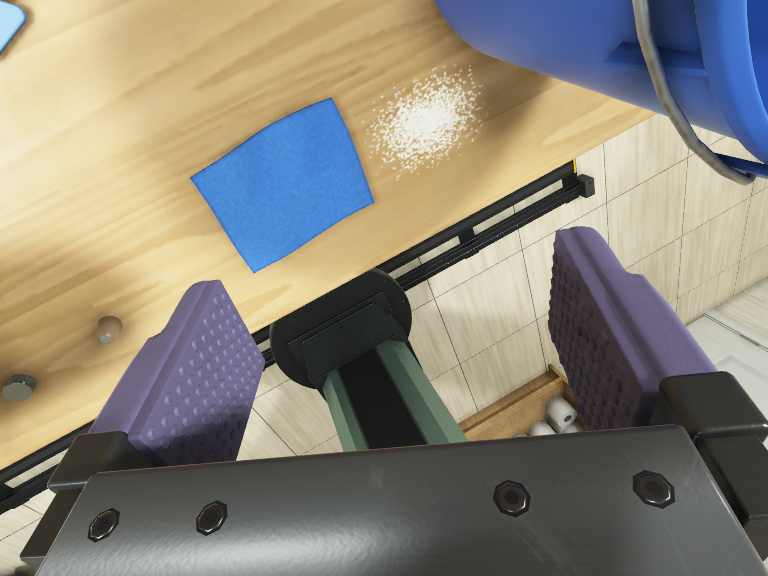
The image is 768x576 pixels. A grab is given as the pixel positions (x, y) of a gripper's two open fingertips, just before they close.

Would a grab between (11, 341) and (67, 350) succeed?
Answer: No

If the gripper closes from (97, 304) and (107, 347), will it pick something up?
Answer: Yes

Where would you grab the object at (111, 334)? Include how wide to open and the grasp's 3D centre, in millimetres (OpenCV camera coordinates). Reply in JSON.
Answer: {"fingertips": [[82, 321], [134, 330]], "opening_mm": 38, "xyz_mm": [-236, 33, 365]}

